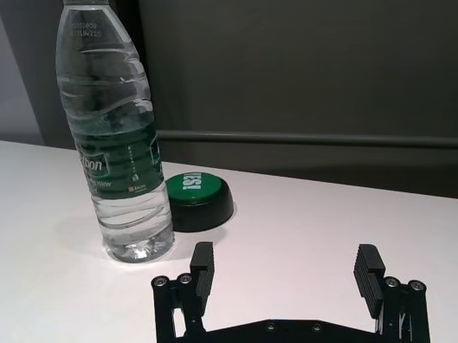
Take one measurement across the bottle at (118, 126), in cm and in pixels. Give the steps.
Real span ~ 5.9 cm
Edges: (74, 137), (153, 119)
Span in the image = sqrt((153 - 74)**2 + (137 - 119)**2) = 81 px
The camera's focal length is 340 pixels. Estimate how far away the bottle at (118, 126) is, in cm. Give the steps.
Distance = focal length * real span / span in the image = 340 * 5.9 / 81 = 24.8 cm
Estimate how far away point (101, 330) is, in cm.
24.5
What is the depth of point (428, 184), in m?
0.92
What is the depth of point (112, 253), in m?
0.32
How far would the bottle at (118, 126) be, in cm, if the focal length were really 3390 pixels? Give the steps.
Distance = focal length * real span / span in the image = 3390 * 5.9 / 81 = 246.9 cm
